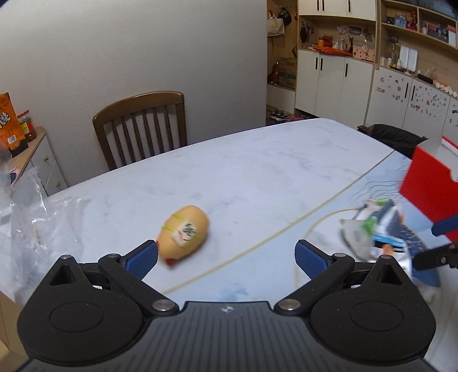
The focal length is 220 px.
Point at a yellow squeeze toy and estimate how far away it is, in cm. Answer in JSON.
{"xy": [183, 233], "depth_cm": 23.1}
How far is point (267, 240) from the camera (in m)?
0.27
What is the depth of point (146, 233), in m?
0.29
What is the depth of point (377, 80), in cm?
146.1
